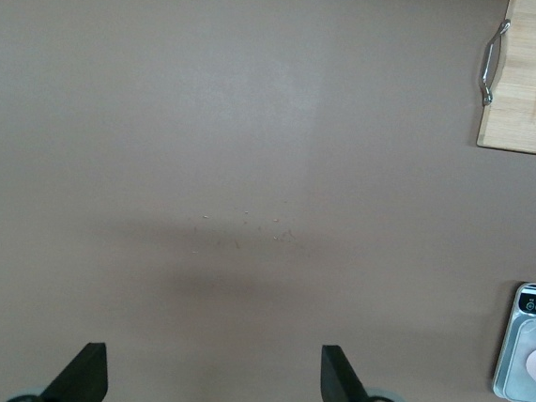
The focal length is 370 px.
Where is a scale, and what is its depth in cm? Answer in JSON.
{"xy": [519, 342], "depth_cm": 57.4}
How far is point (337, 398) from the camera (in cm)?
12.5
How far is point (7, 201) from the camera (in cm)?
57.7
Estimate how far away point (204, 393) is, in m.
0.630
